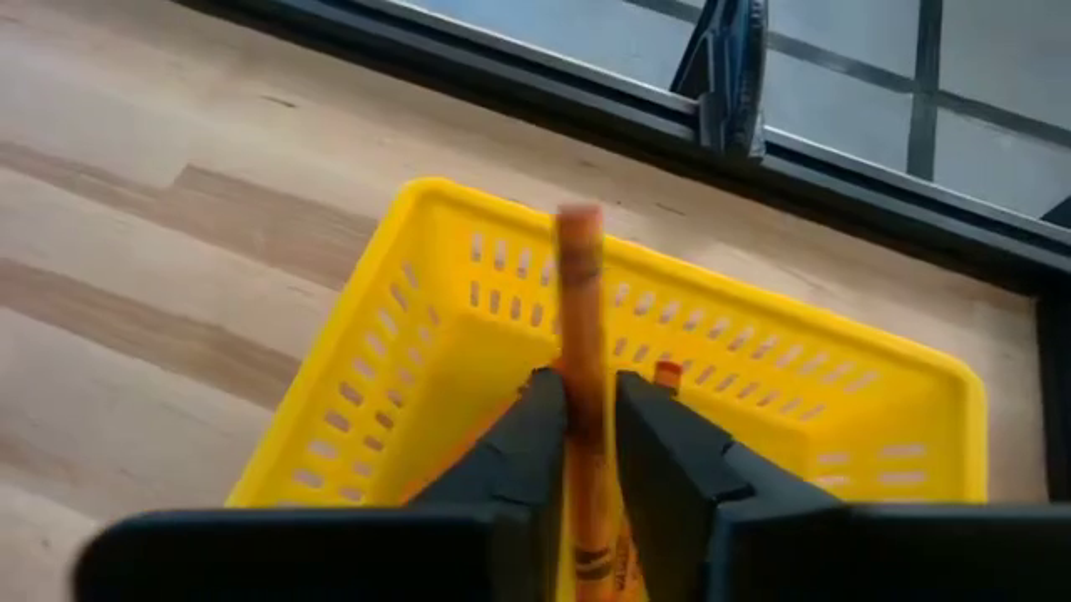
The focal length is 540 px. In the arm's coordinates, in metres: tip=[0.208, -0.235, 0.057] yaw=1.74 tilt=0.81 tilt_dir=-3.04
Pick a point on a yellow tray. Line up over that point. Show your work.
Yellow tray: pixel (857, 407)
Going straight down, the gripper lands at: (563, 455)
Error right in the image ≈ 0.082 m
Error up in the image ≈ 0.009 m
Image right, in the arm's axes = (cos(yaw), sin(yaw)) = (cos(1.74), sin(1.74)) = (-0.168, 0.986)
Image up, in the arm's axes = (-sin(yaw), cos(yaw)) = (-0.986, -0.168)
Move = error right × image right + error up × image up = 0.082 × (-0.168, 0.986) + 0.009 × (-0.986, -0.168) = (-0.023, 0.079) m
Target = tip + move = (0.208, -0.235) + (-0.023, 0.079) = (0.185, -0.156) m
Length of the move = √((-0.023)² + 0.079²) = 0.082 m
Lined up already (within 0.02 m)? 0.082 ≥ 0.02, so no
